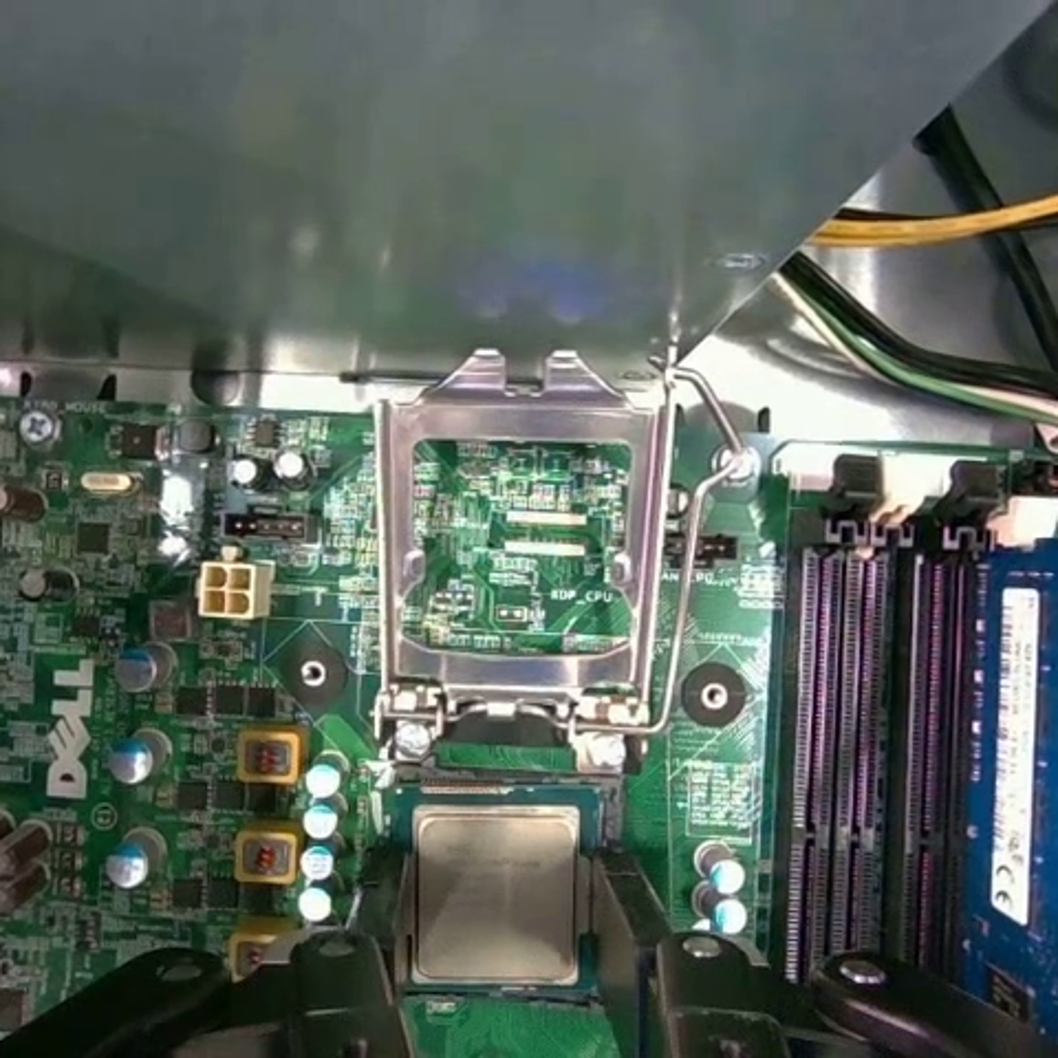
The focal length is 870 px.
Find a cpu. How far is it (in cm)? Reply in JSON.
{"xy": [497, 882], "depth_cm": 15.7}
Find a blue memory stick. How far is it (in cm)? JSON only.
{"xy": [1023, 750], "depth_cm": 14.0}
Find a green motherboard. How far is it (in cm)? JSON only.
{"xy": [78, 664], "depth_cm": 16.8}
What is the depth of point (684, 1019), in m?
0.091
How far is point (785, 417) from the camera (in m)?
0.173
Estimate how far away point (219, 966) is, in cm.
10.1
